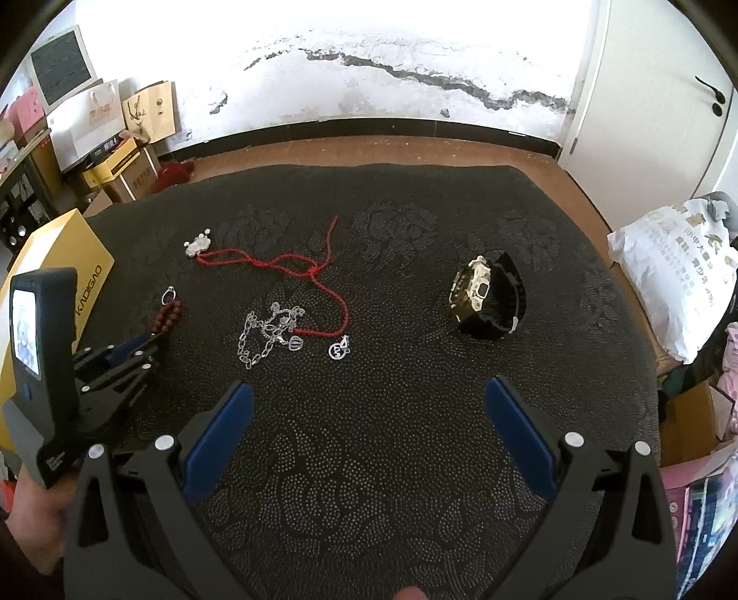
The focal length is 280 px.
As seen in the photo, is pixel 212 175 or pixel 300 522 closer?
pixel 300 522

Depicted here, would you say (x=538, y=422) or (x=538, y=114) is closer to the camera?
(x=538, y=422)

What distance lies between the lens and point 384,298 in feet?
0.80

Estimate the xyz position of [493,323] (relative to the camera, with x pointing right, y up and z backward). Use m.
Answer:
(0.089, -0.015, -0.193)

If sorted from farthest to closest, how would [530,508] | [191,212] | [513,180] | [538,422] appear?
[513,180] > [191,212] > [530,508] > [538,422]

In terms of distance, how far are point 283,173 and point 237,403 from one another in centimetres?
35.3

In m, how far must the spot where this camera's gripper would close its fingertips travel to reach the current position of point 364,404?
0.07

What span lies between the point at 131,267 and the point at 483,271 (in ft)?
1.34

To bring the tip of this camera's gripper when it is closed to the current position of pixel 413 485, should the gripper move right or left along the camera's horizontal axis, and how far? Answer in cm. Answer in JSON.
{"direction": "right", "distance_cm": 2.7}

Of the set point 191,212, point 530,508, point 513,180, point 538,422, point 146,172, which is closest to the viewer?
point 538,422

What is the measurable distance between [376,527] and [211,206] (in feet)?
1.31

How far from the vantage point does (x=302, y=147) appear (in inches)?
50.87

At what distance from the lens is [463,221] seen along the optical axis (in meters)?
0.30

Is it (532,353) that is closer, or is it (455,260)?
(532,353)

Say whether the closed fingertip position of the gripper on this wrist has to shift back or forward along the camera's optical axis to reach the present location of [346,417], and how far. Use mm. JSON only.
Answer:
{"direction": "forward", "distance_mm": 59}

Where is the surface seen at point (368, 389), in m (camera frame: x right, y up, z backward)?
(-0.002, -0.064, -0.200)

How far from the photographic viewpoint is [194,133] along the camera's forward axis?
1.20 metres

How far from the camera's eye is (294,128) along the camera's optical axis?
50.37 inches

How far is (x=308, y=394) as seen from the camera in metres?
0.20

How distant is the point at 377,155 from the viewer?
122.3 cm

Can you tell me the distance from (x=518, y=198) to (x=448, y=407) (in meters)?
0.30

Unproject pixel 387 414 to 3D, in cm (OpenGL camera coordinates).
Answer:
(1.2, -7.9, -18.9)

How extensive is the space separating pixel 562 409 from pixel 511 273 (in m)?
0.13

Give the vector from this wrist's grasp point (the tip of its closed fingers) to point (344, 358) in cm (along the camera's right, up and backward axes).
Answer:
(-2.1, -0.6, -8.4)

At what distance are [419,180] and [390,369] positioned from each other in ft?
0.84

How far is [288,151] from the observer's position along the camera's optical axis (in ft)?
4.16

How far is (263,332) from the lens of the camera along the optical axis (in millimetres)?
223
